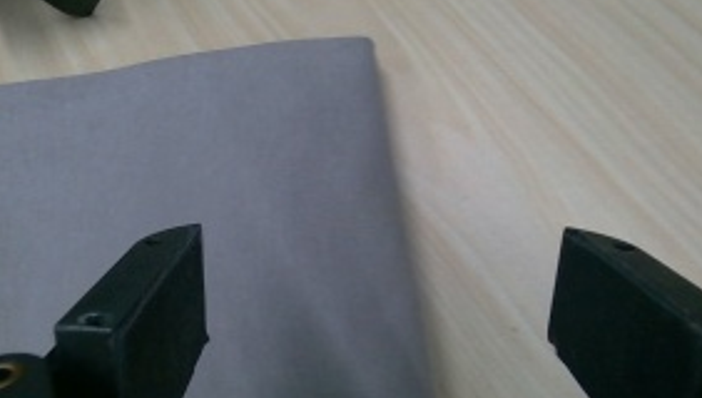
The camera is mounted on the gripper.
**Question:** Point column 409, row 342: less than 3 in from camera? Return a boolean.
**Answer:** false

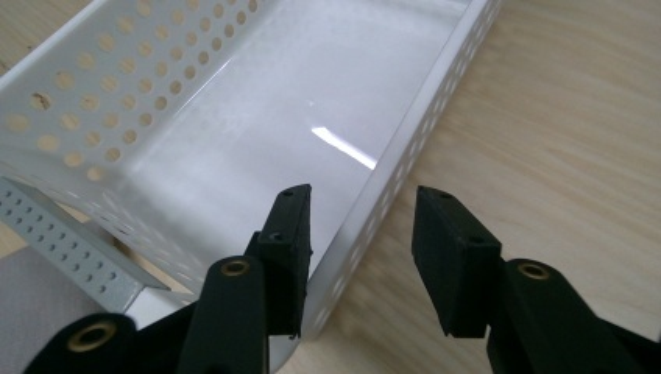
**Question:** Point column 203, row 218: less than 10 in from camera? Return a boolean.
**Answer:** true

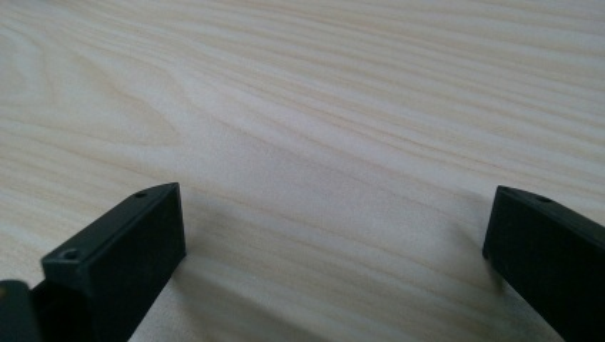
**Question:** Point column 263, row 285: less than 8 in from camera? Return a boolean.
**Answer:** true

